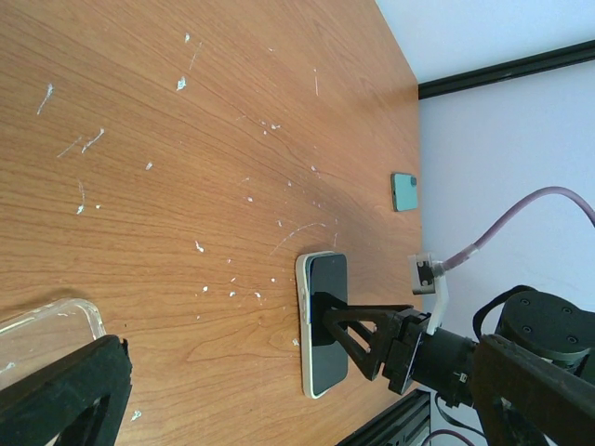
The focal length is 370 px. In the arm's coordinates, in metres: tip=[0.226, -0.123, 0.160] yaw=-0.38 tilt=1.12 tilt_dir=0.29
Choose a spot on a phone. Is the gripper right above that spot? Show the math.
Phone: pixel (321, 271)
Going straight down, the gripper lands at: (32, 323)
Gap right in the picture ≈ 0.271 m
Gap up in the picture ≈ 0.032 m
Picture right, in the arm's axes = (cos(yaw), sin(yaw)) = (cos(-0.38), sin(-0.38)) = (0.929, -0.371)
Picture up, in the arm's axes = (-sin(yaw), cos(yaw)) = (0.371, 0.929)
Move = gap right × picture right + gap up × picture up = 0.271 × (0.929, -0.371) + 0.032 × (0.371, 0.929) = (0.264, -0.071) m
New position = tip + move = (0.226, -0.123) + (0.264, -0.071) = (0.490, -0.194) m
Distance to move = √(0.264² + (-0.071)²) = 0.273 m
Lined up (within 0.02 m)? 0.273 ≥ 0.02, so no
